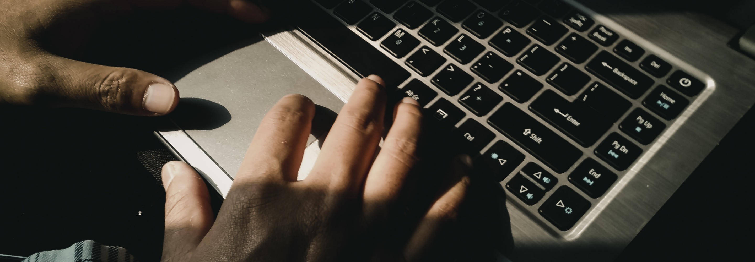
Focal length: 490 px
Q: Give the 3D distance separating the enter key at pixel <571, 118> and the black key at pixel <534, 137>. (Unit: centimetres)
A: about 2.2cm
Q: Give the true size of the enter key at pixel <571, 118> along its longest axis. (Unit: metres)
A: about 0.039m
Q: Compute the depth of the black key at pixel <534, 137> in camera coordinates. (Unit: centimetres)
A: about 24.1cm
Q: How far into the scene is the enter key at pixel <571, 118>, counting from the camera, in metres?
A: about 0.244m
